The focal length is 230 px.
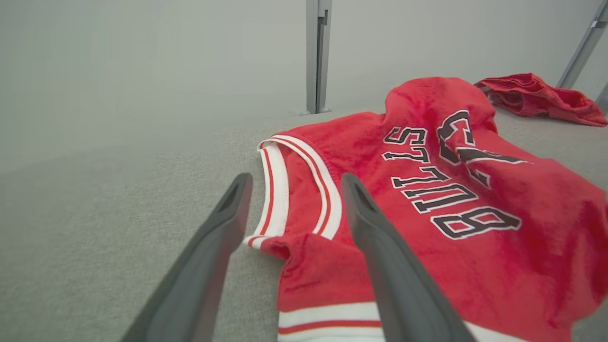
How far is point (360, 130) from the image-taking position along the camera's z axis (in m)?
0.24

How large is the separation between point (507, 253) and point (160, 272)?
0.25 meters

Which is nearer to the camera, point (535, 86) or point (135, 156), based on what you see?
point (135, 156)

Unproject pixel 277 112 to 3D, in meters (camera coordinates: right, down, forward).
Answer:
(-0.075, -0.149, 0.657)

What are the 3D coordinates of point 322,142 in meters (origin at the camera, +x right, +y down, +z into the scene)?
(0.019, -0.024, 0.242)

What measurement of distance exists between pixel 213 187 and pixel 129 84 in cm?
48.0

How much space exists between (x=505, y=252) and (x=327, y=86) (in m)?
0.58

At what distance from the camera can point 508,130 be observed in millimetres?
325

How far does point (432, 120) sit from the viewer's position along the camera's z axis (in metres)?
0.27

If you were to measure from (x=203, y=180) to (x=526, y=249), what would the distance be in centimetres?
28.2

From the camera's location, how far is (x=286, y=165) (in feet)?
0.78

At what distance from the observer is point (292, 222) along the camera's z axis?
19.2 cm

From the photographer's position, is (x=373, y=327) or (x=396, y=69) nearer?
(x=373, y=327)

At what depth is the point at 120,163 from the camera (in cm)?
28.6

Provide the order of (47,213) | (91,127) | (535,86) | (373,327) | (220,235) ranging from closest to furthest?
(220,235), (373,327), (47,213), (535,86), (91,127)

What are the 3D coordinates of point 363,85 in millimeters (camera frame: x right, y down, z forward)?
(176, -237, 685)

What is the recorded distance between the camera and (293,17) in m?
0.54

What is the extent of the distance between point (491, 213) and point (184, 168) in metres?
0.31

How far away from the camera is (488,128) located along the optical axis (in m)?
0.25

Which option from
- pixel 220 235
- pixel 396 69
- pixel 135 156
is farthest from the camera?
pixel 396 69

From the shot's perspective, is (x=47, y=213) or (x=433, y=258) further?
(x=47, y=213)

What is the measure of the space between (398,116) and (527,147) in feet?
0.60

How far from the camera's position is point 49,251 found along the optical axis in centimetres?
18.1
